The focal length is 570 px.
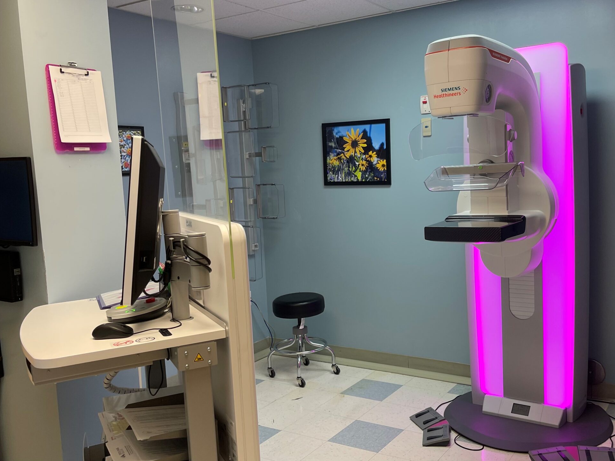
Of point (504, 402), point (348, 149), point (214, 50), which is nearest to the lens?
point (214, 50)

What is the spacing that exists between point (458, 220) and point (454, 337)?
150 centimetres

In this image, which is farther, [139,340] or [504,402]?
[504,402]

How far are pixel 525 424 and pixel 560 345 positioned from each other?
45cm

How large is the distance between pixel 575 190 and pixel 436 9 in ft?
5.13

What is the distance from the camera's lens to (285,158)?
449 centimetres

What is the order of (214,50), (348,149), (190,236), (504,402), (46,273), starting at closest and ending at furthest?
(214,50) → (190,236) → (46,273) → (504,402) → (348,149)

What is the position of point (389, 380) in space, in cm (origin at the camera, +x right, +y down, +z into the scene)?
(56, 103, 389)

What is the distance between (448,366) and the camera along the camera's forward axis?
3825mm

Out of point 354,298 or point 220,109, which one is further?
point 354,298

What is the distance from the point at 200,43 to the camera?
1.90 m

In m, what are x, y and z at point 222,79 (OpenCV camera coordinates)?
(-0.62, -1.10, 4.22)

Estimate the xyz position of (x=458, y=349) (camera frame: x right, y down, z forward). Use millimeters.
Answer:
(1021, 802, 3780)

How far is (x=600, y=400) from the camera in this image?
324 centimetres

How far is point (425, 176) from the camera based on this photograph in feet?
12.4

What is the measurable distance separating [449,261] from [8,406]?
2.61 meters

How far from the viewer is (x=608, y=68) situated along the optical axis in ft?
10.1

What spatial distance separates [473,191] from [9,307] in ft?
7.14

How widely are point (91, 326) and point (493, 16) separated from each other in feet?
9.43

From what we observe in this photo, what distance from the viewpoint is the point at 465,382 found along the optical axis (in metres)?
3.70

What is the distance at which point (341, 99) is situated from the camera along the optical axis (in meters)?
4.14

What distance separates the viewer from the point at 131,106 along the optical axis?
3.70 m

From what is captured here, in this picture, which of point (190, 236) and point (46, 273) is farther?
point (46, 273)
